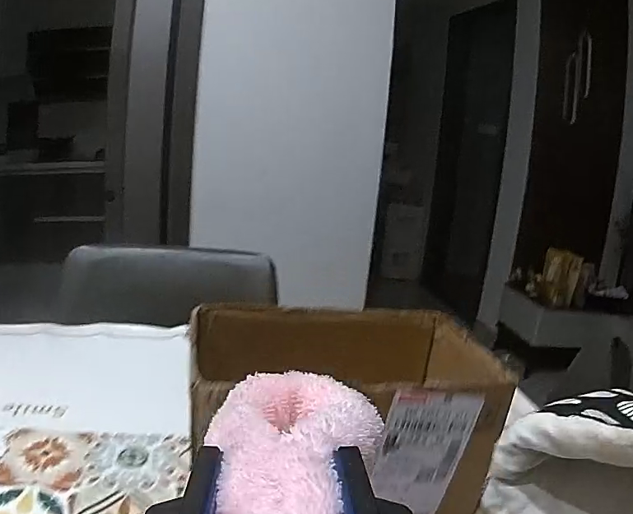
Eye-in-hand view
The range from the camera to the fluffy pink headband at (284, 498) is 10 centimetres.
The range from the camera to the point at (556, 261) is 244 centimetres.
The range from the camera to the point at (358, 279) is 169 centimetres.
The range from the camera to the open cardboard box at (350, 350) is 47 centimetres.
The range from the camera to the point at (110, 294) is 77 centimetres.
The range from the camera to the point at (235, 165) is 152 centimetres.
